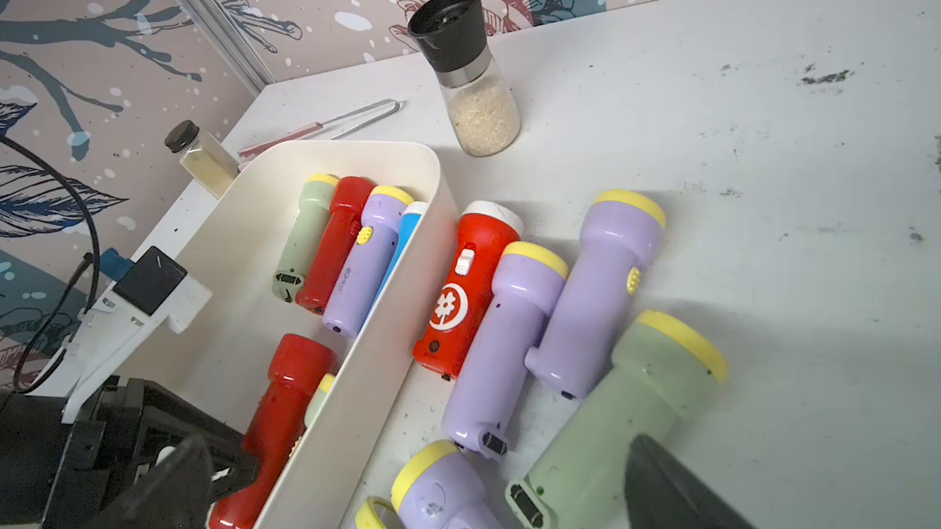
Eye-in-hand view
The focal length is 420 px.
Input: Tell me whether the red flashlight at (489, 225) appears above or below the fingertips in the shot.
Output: above
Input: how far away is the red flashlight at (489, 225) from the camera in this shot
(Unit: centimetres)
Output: 29.6
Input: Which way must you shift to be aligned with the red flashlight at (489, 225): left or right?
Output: right
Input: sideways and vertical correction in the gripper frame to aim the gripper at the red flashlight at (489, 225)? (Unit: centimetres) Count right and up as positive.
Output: [4.9, -4.8]
